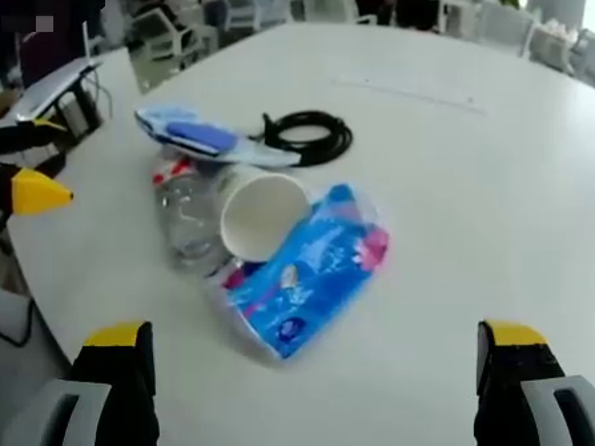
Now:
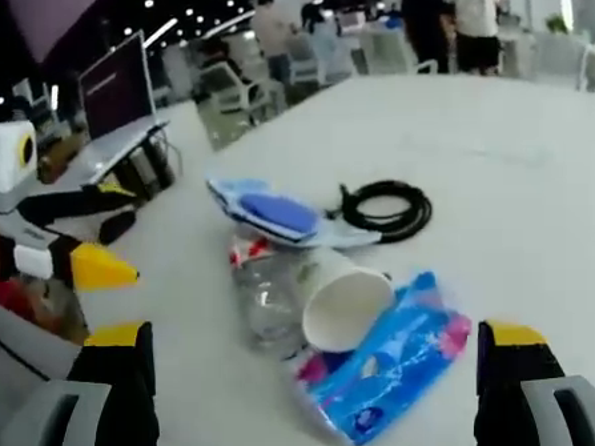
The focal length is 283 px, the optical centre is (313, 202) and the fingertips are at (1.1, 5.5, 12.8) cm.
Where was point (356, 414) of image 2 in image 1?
[278, 325]
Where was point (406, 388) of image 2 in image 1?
[327, 298]
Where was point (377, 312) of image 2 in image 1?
[293, 222]
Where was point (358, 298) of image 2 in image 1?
[274, 208]
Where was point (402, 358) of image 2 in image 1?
[320, 268]
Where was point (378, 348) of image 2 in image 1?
[297, 256]
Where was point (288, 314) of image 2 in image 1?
[208, 228]
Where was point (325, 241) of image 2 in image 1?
[244, 158]
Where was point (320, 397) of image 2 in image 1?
[240, 302]
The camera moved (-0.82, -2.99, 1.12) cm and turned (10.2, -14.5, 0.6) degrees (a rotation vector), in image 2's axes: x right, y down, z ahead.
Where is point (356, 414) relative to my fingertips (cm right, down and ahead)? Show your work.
Same point in image 1: (278, 325)
Lens distortion: too large to triangulate
Depth: about 14.9 cm
Right of the camera: about 2.9 cm
Down from the camera: about 14.3 cm
Offset = (right, down, depth) - fingertips = (2.9, 14.3, 14.9) - (1.1, 5.5, 12.8) = (1.8, 8.8, 2.1) cm
Would the fingertips close on that exact spot? no
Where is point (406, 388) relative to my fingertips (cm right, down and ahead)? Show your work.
Same point in image 1: (327, 298)
Lens distortion: too large to triangulate
Depth: about 16.0 cm
Right of the camera: about 6.6 cm
Down from the camera: about 13.1 cm
Offset = (right, down, depth) - fingertips = (6.6, 13.1, 16.0) - (1.1, 5.5, 12.8) = (5.5, 7.6, 3.2) cm
Would the fingertips close on that exact spot? no
